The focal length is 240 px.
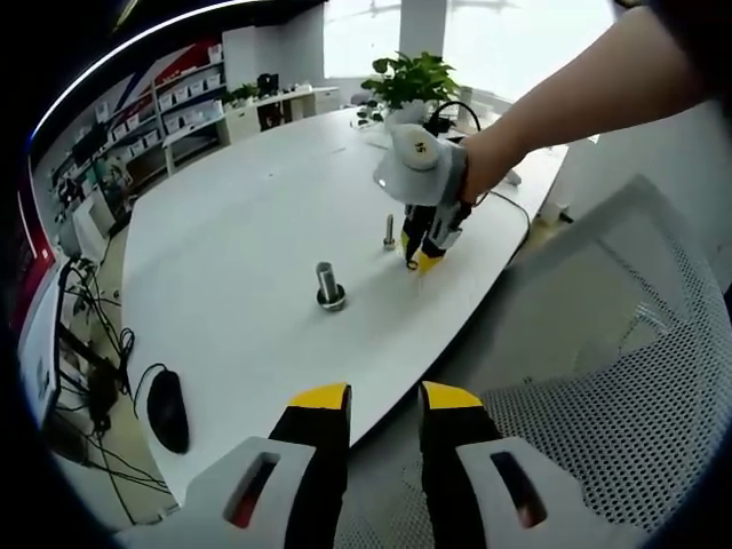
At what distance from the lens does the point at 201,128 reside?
2.994 m

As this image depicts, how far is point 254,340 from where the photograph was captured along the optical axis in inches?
10.62

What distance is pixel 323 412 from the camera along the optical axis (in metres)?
0.082

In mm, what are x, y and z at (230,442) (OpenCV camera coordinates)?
(-169, 182, 184)

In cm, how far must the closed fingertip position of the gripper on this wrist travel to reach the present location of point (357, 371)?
14.2

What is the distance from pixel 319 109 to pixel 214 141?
8.140 feet

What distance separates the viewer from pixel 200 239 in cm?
39.7

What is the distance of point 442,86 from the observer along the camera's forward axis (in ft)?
2.580

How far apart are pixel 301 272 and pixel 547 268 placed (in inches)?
14.20

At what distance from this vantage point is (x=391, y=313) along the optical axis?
304mm

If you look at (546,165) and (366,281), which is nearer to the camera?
(366,281)

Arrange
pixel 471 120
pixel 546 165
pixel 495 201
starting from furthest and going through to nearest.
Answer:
pixel 471 120 > pixel 546 165 > pixel 495 201

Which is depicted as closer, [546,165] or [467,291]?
[467,291]

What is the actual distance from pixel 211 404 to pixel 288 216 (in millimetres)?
354

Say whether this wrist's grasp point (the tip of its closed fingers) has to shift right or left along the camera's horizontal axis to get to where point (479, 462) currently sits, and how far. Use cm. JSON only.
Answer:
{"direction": "right", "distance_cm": 3.0}

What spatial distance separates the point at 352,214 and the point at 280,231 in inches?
5.40

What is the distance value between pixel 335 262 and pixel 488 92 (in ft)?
9.265

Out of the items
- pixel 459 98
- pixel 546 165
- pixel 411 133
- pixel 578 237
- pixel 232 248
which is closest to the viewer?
pixel 411 133

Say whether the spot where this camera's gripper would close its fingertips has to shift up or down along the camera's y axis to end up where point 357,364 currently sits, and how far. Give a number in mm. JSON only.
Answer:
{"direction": "down", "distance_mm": 46}

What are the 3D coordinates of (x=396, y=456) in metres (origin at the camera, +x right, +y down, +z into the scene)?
(0.014, 0.178, 0.195)

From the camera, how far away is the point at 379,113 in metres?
0.782

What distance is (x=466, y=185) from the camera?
0.747 feet

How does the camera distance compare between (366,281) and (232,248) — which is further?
(232,248)

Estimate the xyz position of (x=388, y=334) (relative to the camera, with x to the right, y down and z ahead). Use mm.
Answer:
(8, 67, 285)

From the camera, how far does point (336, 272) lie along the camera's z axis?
0.345m

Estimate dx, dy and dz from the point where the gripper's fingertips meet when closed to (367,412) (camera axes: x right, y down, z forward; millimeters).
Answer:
(-12, 88, 100)

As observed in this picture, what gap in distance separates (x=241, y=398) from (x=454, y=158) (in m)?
0.338
